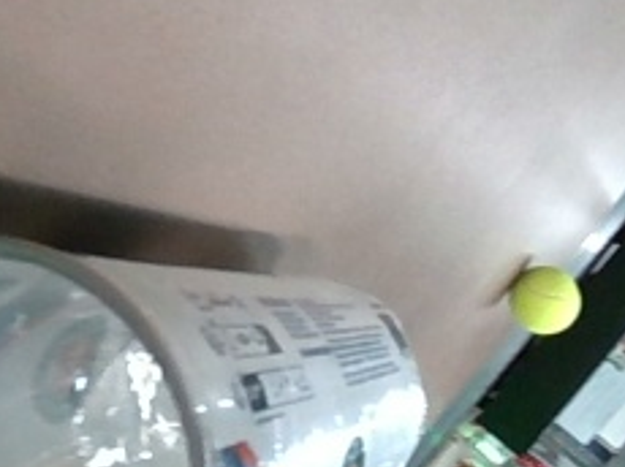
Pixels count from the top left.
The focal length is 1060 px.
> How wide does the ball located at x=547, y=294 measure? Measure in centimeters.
~6.4 centimeters
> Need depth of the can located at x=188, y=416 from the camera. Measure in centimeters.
~15.8 centimeters
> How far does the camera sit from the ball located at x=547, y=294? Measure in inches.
~39.8 inches
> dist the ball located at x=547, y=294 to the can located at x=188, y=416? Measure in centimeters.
~90.3 centimeters
